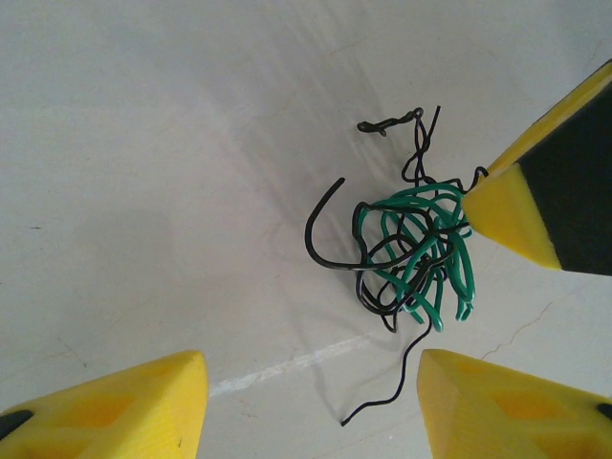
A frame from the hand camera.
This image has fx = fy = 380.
In terms of distance from the camera, by what margin does the spot at (327, 305) exceed the spot at (32, 81)? (Unit: cm) A rough figure will do.
approximately 5 centimetres

In terms of distance from the camera, by what margin does the spot at (349, 404) exceed the spot at (566, 149)? (Unit: cm) A rough figure will do.
approximately 9 centimetres

In terms of distance from the camera, by what margin does the spot at (430, 78) exceed the spot at (493, 412)? (Unit: cm) A rough figure will do.
approximately 15 centimetres

At what distance from the camera does the spot at (362, 147) appear? (Unit: cm) A rough figure will do.
approximately 19 centimetres

how far apart the spot at (362, 147) and the spot at (566, 149)
(Unit: cm) A rough figure will do.
approximately 10 centimetres

Find the real distance, not the image one, between the spot at (430, 78) and the spot at (327, 305). (Unit: cm) A rough figure will do.
approximately 14 centimetres

